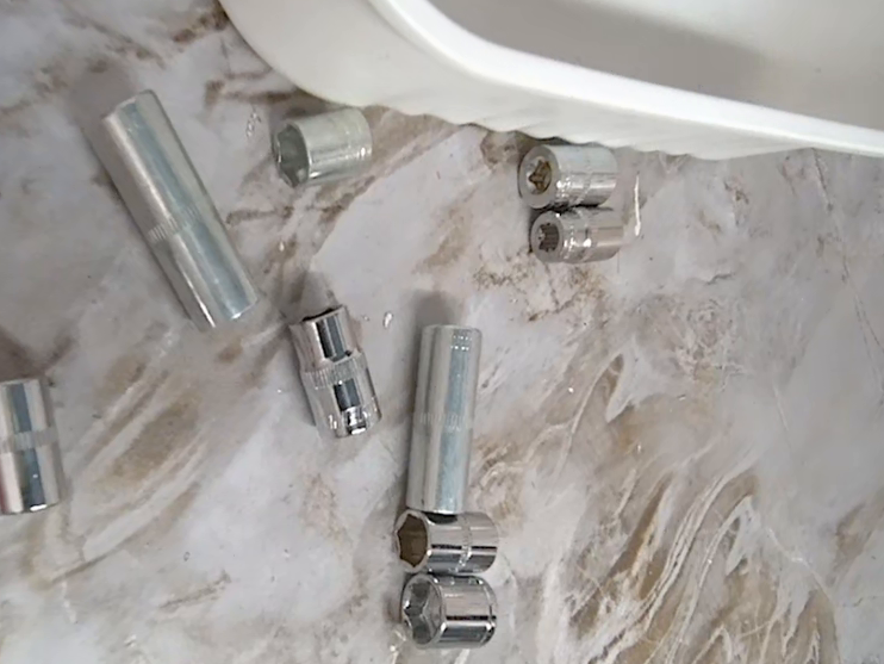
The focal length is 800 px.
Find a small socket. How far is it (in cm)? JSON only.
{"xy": [564, 172], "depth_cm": 23.0}
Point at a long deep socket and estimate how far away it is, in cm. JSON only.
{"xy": [135, 137], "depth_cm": 16.4}
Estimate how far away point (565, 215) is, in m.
0.236
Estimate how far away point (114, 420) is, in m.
0.182
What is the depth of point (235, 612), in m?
0.202
